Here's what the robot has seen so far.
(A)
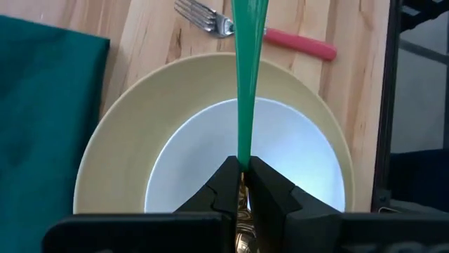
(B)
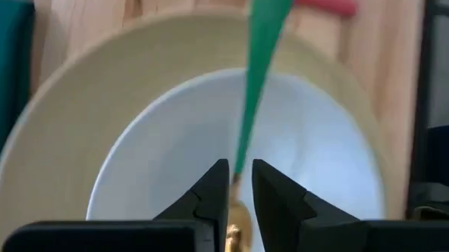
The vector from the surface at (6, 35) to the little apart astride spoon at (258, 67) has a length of 15.5 cm.
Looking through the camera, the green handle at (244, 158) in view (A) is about 10.0 cm away.
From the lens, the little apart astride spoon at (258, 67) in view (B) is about 10.2 cm away.
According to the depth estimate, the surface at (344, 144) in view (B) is 14.9 cm from the camera.
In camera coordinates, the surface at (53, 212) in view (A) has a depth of 18.1 cm.
